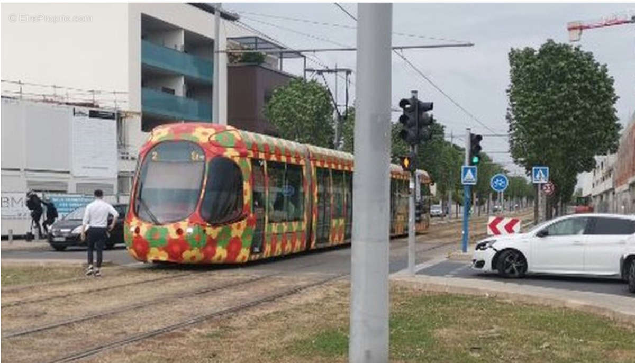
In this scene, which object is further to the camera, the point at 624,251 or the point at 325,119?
the point at 325,119

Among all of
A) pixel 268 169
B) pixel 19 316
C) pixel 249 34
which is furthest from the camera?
pixel 249 34

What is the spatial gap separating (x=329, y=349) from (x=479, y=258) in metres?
10.4

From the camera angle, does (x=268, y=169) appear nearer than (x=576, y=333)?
No

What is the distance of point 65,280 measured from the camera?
618 inches

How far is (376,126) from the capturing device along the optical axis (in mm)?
6789

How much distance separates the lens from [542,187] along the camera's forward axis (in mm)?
33688

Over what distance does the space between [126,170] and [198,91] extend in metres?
15.4

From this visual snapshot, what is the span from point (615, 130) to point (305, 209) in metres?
17.6

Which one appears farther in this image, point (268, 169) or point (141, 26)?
point (141, 26)

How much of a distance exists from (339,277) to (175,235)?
11.6ft

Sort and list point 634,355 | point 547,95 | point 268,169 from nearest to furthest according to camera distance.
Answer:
point 634,355 → point 268,169 → point 547,95

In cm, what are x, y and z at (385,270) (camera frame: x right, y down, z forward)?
(55, 72, 682)

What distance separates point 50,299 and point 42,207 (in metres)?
19.3

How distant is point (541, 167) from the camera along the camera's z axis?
29.5 metres

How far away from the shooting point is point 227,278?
649 inches

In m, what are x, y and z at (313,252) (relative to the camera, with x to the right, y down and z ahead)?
(-0.13, 2.09, 24.64)

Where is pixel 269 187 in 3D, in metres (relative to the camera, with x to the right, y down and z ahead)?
(-1.13, 0.13, 19.84)

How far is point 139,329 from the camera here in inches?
395

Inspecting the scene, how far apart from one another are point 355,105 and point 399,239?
1076 inches

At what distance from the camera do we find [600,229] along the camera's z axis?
57.2ft

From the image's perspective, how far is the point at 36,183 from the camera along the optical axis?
34.8m

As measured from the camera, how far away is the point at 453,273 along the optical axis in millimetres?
18703
